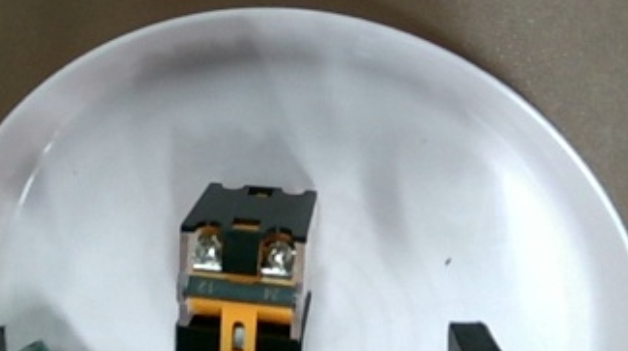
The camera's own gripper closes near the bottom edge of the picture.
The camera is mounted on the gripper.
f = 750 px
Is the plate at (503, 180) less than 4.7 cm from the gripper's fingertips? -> No
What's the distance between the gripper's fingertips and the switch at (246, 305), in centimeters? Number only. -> 0.8
